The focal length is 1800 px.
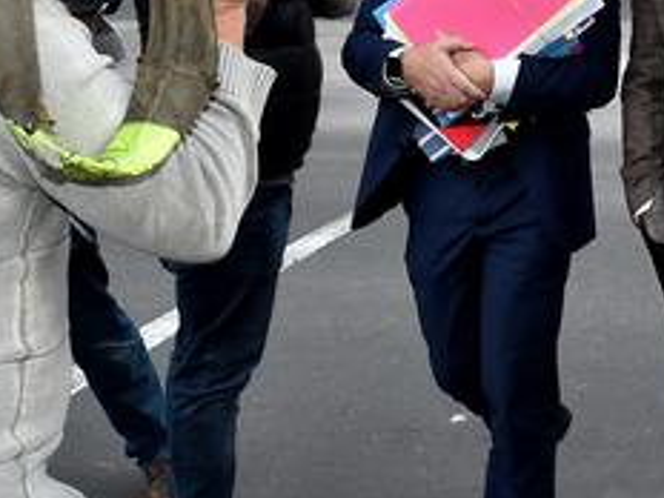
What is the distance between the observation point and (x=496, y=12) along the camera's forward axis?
4.03 m

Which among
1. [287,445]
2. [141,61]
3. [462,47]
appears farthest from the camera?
[287,445]

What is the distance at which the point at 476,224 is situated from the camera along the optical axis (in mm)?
4125

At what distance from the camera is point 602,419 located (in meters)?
5.88

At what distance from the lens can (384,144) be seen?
434 centimetres

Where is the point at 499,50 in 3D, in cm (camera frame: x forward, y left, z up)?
(403, -38, 45)

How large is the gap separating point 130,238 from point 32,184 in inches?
5.4

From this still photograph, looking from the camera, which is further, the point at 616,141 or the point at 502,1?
the point at 616,141

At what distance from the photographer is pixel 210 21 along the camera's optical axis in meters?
2.31

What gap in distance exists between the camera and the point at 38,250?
2330mm

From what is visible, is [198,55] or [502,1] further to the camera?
[502,1]

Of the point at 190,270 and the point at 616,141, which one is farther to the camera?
the point at 616,141

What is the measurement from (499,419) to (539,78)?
0.79 m

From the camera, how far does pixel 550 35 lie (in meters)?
4.03

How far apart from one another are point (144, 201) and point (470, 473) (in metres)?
3.34

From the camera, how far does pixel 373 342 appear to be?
7.02 metres

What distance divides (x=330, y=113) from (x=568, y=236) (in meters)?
10.1

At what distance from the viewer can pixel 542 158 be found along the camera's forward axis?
4.14 meters

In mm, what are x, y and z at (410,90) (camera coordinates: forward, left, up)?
(4083, -178, 361)

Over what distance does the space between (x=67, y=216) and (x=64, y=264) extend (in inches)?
3.0

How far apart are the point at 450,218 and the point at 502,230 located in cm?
12

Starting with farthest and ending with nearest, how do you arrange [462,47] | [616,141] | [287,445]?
[616,141], [287,445], [462,47]

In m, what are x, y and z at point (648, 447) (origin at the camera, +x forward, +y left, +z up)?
(5.55, -0.98, -0.62)
